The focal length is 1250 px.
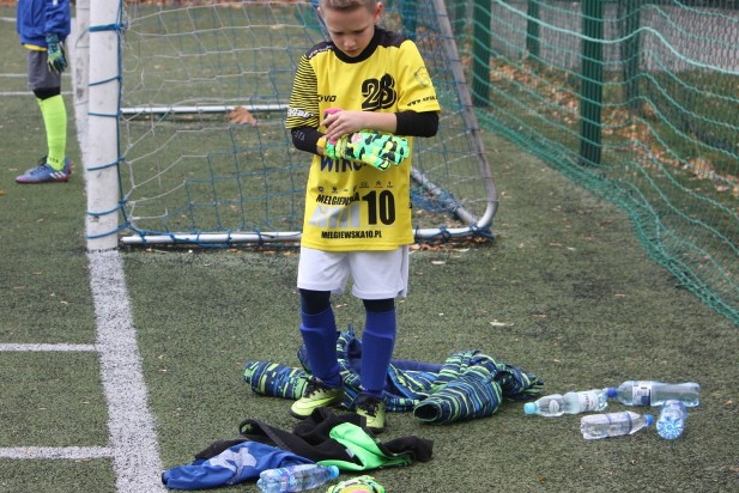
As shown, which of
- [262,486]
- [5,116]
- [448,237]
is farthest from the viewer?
[5,116]

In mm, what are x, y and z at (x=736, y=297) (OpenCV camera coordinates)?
(1819, 252, 6269)

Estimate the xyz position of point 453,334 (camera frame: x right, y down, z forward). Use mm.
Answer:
(379, 399, 5683)

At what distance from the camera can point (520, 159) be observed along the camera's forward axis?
9.74m

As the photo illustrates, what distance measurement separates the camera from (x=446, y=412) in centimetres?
459

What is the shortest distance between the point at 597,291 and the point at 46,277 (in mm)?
2822

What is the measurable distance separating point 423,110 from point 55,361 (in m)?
1.94

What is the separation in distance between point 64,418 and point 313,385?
94 cm

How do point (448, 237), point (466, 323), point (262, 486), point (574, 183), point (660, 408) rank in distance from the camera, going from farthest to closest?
1. point (574, 183)
2. point (448, 237)
3. point (466, 323)
4. point (660, 408)
5. point (262, 486)

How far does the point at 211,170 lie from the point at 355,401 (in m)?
4.34

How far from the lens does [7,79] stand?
503 inches

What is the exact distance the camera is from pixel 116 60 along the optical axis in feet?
22.3

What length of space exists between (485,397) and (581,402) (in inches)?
14.8

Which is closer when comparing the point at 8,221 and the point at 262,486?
the point at 262,486

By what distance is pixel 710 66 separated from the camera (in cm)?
755

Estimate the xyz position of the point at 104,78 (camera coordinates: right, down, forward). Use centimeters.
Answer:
(-144, -91, 673)

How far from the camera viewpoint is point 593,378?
5124mm

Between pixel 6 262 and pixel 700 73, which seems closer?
pixel 6 262

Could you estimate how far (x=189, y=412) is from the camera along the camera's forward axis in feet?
15.4

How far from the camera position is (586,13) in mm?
9265

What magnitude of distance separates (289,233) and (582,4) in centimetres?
348

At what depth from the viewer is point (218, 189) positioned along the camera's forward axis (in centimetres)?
838

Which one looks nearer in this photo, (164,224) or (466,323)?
(466,323)
